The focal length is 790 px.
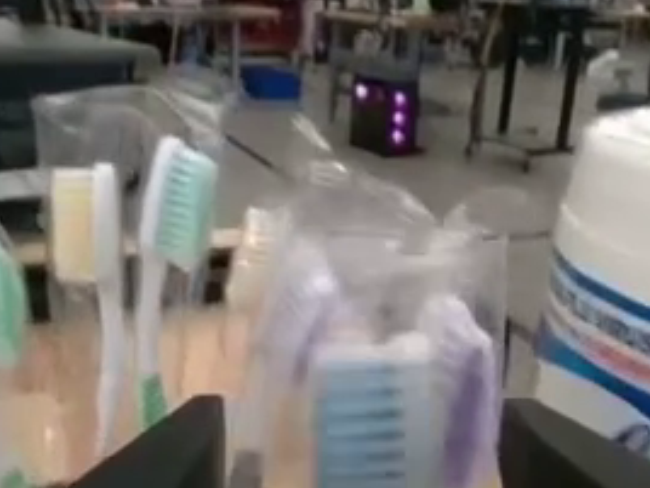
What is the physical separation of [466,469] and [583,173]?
0.361ft

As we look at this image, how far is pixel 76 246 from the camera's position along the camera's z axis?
0.20 metres

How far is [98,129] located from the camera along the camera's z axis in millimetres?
192

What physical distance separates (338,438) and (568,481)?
39 mm

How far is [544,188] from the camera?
4422mm

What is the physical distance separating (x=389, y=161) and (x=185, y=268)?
4.71 metres

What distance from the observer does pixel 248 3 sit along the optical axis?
575.9 centimetres

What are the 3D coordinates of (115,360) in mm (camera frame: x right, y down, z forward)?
(-56, 31, 205)

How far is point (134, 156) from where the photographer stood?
0.20 metres

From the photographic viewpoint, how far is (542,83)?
18.722 ft

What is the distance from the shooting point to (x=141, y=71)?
107.1 centimetres

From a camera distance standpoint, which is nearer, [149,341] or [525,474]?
[525,474]

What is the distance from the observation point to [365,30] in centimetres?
575.0

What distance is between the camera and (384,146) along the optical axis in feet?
16.35

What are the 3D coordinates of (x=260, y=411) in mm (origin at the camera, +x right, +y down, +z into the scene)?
(-16, 41, 190)

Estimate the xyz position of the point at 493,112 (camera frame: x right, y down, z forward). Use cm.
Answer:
(112.8, -87.5, 543.8)

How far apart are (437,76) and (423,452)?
19.357 feet

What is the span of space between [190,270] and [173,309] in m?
0.01

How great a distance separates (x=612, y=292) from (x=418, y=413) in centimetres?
8.7
